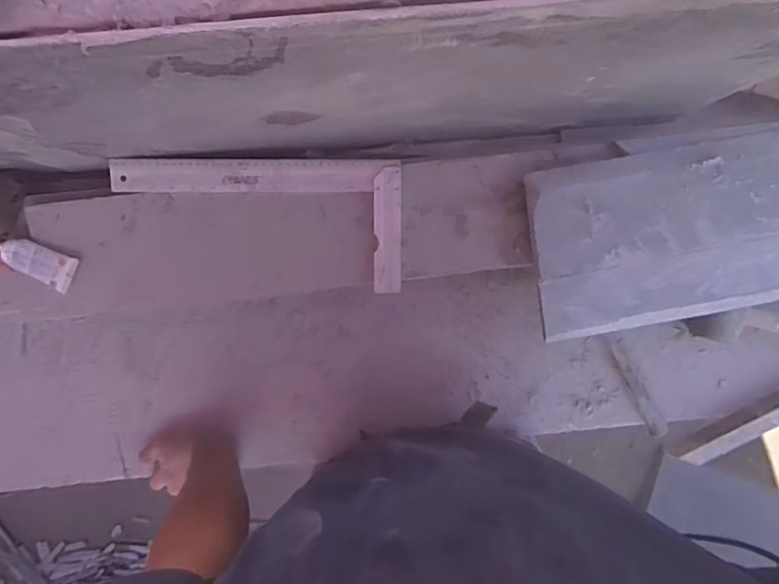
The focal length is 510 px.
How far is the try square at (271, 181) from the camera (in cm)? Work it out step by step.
Opposite edges: (110, 188), (401, 192)
True size ≈ 36.4 cm
Apparent size = √((401 − 110)² + (192 − 188)²) = 291 px
Depth = focal length × true size / apparent size = 510 × 36.4 / 291 = 63.8 cm
